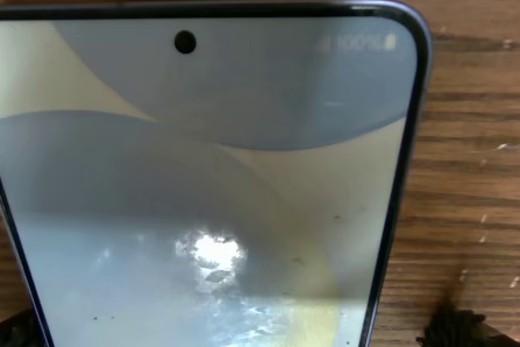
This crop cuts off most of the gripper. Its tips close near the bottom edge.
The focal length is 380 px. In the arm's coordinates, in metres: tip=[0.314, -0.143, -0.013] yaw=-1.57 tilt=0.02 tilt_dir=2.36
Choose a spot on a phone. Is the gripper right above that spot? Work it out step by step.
Phone: pixel (196, 127)
Where the gripper would land: (227, 331)
Error right in the picture ≈ -0.005 m
Error up in the picture ≈ 0.054 m
Picture right, in the arm's axes = (cos(yaw), sin(yaw)) = (cos(-1.57), sin(-1.57)) = (0.001, -1.000)
Picture up, in the arm's axes = (-sin(yaw), cos(yaw)) = (1.000, 0.001)
Move = error right · picture right + error up · picture up = -0.005 · (0.001, -1.000) + 0.054 · (1.000, 0.001) = (0.054, 0.005) m
New position = tip + move = (0.314, -0.143) + (0.054, 0.005) = (0.368, -0.138) m
Length of the move = √(0.054² + 0.005²) = 0.054 m
Lined up (within 0.02 m)? 0.054 ≥ 0.02, so no
